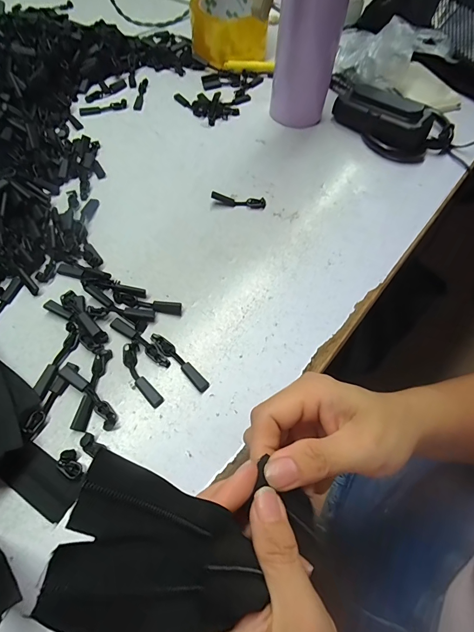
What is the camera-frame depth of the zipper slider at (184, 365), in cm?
25.8
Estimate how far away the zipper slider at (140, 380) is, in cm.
25.2
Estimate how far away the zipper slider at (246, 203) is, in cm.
33.7
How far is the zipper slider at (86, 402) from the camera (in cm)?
24.5
